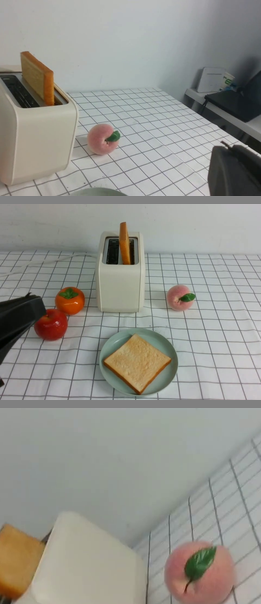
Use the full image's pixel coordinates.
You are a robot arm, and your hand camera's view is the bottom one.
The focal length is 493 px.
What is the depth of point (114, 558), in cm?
65.2
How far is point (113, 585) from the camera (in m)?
0.599
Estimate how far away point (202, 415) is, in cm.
76.3
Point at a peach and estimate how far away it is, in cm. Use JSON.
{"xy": [200, 574], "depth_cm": 49.0}
